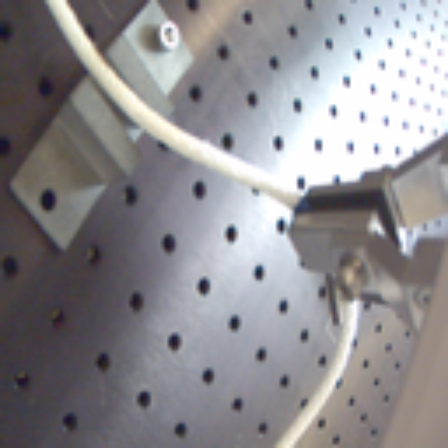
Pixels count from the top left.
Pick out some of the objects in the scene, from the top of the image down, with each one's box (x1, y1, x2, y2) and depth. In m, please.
1. silver metal bracket: [10, 4, 192, 248], 0.125 m
2. metal screw: [158, 21, 182, 52], 0.153 m

